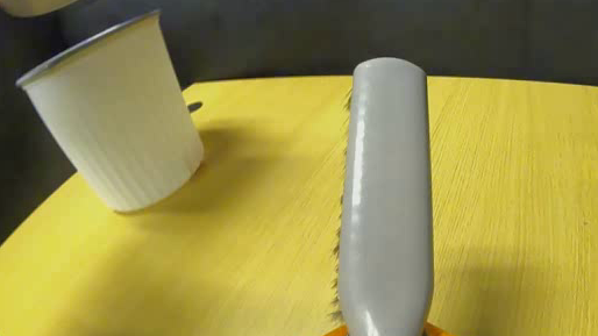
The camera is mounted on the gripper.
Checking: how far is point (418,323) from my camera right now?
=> Around 11.0 cm.
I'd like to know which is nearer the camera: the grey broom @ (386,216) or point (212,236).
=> The grey broom @ (386,216).
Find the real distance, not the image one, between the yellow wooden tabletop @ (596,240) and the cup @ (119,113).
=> Around 49.0 cm.
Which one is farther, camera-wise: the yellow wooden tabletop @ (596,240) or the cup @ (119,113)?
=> The cup.
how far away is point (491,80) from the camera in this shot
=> Around 50.1 cm.
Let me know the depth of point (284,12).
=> Around 65.3 cm.
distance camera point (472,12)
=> Around 49.1 cm.
